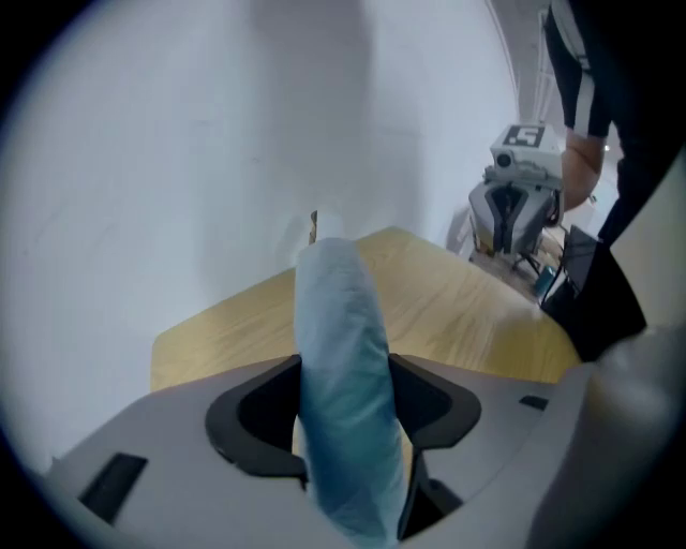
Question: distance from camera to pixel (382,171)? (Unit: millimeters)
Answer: ~316 millimeters.

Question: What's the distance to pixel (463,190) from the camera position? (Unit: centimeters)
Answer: ~62.6 centimeters.

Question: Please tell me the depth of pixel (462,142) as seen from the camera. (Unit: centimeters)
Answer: ~45.6 centimeters.

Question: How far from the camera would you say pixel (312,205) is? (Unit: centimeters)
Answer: ~26.5 centimeters.

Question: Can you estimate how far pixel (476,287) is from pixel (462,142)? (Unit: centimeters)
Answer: ~64.1 centimeters.

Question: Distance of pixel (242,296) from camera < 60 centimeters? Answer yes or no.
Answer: Yes.

